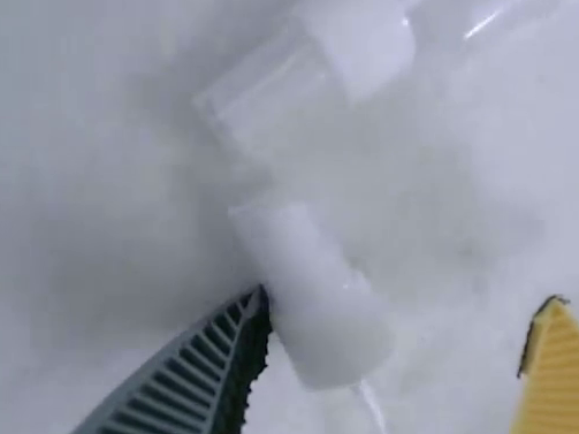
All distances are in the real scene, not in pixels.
Pixel 32,402 lies at a distance from pixel 162,73 of about 0.082m.
In camera coordinates, pixel 508,111 has a depth of 0.137m.
The distance between the lens and pixel 162,73 is 0.119m.
